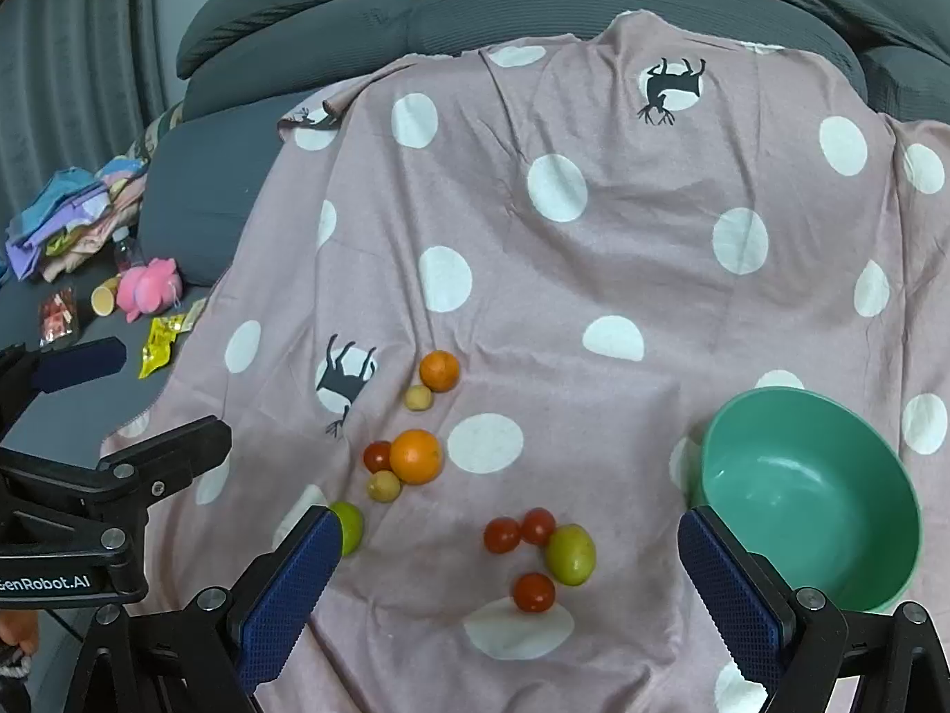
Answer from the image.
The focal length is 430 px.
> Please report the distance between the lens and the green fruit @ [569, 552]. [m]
0.266 m
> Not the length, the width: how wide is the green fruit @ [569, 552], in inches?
1.4 in
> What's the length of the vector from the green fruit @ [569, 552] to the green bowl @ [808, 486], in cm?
24.0 cm
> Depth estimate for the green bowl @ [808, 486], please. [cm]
31.5 cm
